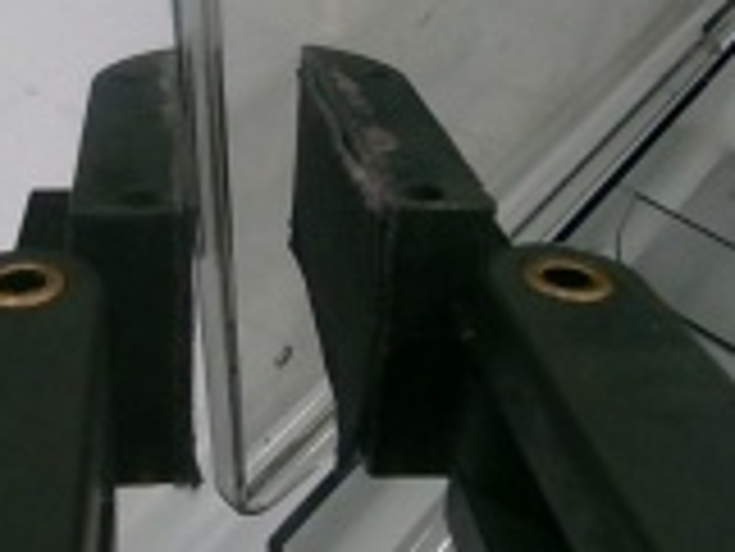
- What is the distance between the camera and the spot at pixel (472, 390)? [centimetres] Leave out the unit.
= 8.5
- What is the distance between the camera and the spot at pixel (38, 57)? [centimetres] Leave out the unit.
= 26.0
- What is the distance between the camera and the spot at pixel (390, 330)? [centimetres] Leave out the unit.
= 8.7
